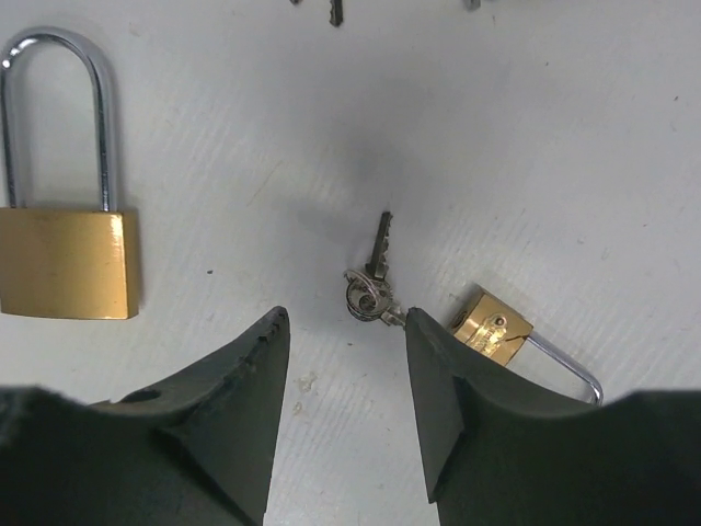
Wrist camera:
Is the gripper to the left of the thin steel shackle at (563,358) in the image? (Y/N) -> Y
